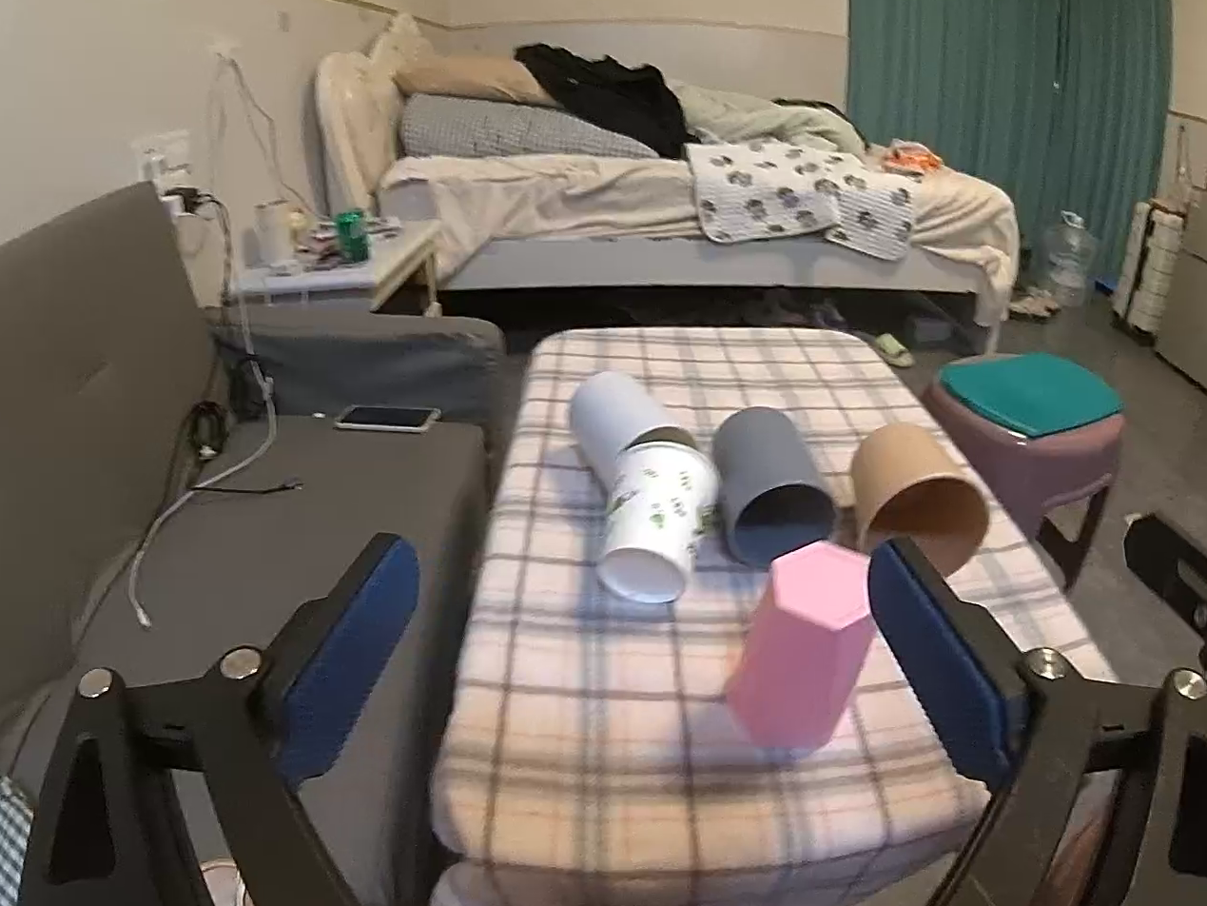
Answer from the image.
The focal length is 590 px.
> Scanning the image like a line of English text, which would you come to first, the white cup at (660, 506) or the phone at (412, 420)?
the phone
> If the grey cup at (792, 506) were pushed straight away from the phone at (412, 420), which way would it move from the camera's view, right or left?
right
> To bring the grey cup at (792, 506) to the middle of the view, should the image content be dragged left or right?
left
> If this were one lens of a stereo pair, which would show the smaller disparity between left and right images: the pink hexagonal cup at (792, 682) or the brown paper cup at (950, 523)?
the brown paper cup
